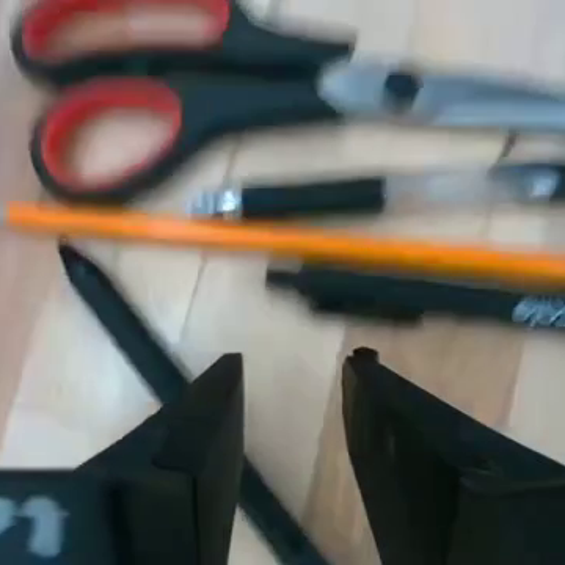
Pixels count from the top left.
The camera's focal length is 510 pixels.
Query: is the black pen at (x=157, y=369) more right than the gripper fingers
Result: No
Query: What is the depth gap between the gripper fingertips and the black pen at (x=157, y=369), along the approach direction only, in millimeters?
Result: 25
